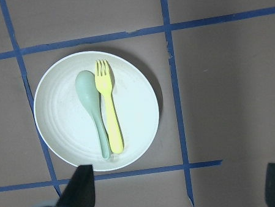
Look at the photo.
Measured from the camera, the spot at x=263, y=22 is 40.9 centimeters away.
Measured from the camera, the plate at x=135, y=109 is 46.9 centimeters away.
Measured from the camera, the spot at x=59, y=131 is 48.4 centimeters away.
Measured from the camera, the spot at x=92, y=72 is 46.0 centimeters away.
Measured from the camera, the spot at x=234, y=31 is 41.7 centimeters away.
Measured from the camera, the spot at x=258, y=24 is 41.1 centimeters away.
